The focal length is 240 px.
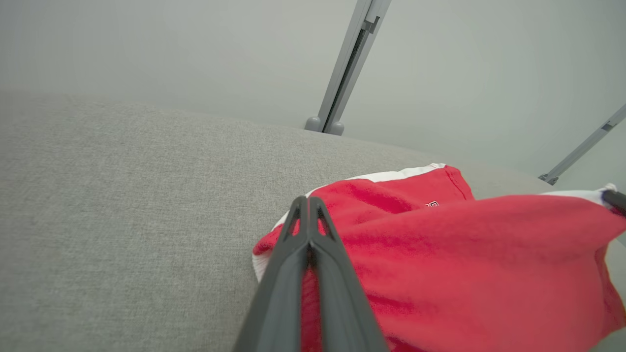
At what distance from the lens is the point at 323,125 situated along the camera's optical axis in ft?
2.354

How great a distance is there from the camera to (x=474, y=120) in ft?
2.524

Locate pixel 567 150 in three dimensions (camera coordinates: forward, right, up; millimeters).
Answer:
(924, 1025, 105)

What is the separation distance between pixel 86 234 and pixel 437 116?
0.826 m

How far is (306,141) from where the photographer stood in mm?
342

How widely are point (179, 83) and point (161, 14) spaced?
142 millimetres

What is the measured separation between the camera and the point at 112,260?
5.63 inches

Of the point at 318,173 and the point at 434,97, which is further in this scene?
the point at 434,97

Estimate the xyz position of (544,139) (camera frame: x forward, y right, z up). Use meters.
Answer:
(0.865, 0.861, 0.137)

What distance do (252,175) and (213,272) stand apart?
10.6 centimetres

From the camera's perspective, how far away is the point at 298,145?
1.048 feet

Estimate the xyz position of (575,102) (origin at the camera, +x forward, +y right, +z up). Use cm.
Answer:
(76.6, 88.0, 25.0)

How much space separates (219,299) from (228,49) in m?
0.554

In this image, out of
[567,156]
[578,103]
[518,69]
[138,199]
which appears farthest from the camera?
[567,156]

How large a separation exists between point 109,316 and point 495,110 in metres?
0.978

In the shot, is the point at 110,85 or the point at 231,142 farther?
the point at 110,85

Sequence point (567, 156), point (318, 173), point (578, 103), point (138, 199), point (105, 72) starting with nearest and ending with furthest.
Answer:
point (138, 199)
point (318, 173)
point (105, 72)
point (578, 103)
point (567, 156)

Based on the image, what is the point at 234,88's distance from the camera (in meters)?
0.604

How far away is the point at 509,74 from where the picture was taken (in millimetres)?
677

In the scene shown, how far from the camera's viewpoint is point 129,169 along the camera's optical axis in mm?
203

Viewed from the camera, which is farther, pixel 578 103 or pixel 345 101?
pixel 578 103

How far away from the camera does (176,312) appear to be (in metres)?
0.133
